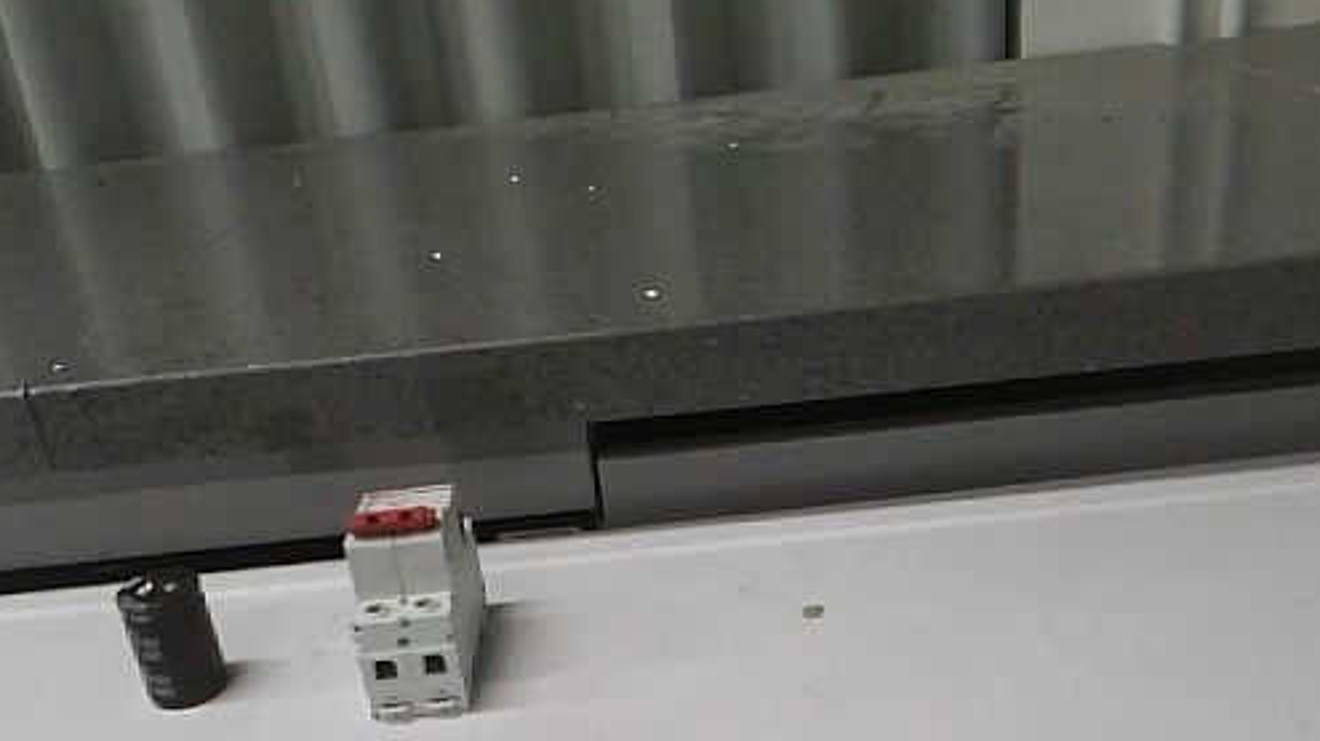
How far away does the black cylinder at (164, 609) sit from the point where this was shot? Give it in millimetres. 482 mm.
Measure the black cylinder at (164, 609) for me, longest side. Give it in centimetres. 5.2 cm.
